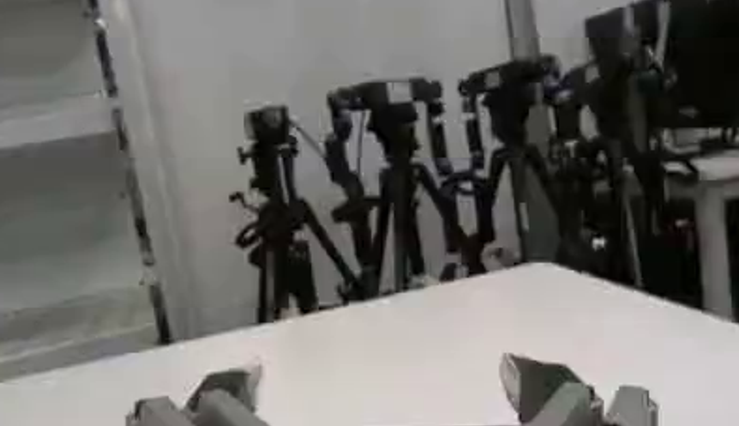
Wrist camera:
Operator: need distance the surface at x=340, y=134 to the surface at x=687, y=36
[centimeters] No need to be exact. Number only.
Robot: 91
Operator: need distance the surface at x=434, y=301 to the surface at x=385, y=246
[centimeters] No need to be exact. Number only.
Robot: 63
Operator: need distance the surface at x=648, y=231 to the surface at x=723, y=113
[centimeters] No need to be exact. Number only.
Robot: 38
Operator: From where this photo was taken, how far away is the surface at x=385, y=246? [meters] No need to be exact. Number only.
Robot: 1.30
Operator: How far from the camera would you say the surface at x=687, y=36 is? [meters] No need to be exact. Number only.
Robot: 1.51
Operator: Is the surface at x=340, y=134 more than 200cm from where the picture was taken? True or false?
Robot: False
